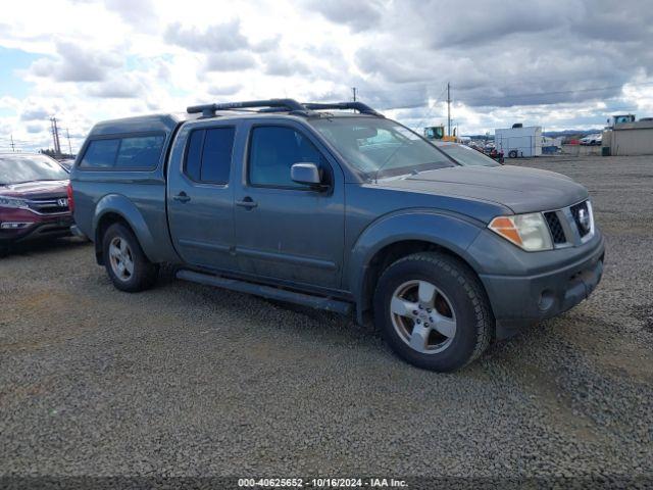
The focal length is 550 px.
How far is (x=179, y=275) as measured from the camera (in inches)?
218

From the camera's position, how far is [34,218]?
8578mm

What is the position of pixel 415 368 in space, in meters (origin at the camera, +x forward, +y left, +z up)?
(3.84, -0.62, -0.86)

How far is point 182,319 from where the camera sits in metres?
5.18

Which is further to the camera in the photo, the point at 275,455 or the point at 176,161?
the point at 176,161

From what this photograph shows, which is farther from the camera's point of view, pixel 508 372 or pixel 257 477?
pixel 508 372

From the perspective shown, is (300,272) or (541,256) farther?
(300,272)

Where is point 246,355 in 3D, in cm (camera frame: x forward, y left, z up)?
(424, 62, -86)

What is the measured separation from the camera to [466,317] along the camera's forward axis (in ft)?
11.5

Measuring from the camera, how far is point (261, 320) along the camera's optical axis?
5.05 metres

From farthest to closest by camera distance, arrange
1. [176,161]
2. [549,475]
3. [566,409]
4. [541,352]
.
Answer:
[176,161] → [541,352] → [566,409] → [549,475]

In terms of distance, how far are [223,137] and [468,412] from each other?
3.20 m

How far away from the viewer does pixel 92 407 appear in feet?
11.4

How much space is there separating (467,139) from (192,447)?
206ft

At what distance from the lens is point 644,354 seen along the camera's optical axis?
152 inches

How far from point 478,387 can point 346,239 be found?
4.52ft

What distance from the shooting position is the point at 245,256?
4809 mm

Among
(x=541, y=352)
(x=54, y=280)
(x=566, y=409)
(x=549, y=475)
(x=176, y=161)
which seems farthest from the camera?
(x=54, y=280)

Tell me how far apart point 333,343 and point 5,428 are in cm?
230

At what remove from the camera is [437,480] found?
2.65 metres

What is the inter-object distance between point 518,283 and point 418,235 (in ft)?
2.31

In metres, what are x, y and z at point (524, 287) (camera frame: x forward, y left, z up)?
(3.34, -1.21, -0.26)

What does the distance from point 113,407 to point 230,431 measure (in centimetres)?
86
